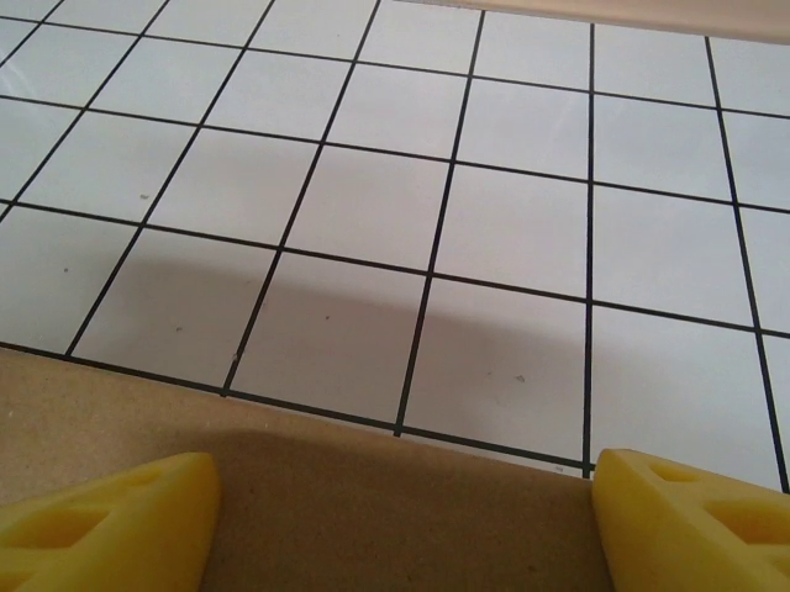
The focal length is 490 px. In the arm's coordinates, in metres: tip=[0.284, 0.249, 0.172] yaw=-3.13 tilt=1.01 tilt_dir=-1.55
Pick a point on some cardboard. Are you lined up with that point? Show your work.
Cardboard: pixel (333, 506)
Spot straight below the gripper: (405, 482)
Gap right in the picture ≈ -0.013 m
Gap up in the picture ≈ -0.005 m
Picture right, in the arm's axes = (cos(yaw), sin(yaw)) = (cos(-3.13), sin(-3.13)) = (-1.000, -0.012)
Picture up, in the arm's axes = (-sin(yaw), cos(yaw)) = (0.012, -1.000)
Move = gap right × picture right + gap up × picture up = -0.013 × (-1.000, -0.012) + (-0.005) × (0.012, -1.000) = (0.013, 0.005) m
Goal = tip + move = (0.284, 0.249) + (0.013, 0.005) = (0.297, 0.254) m
Distance to move = √(0.013² + 0.005²) = 0.014 m
Lined up (within 0.02 m)? 0.014 < 0.02, so yes
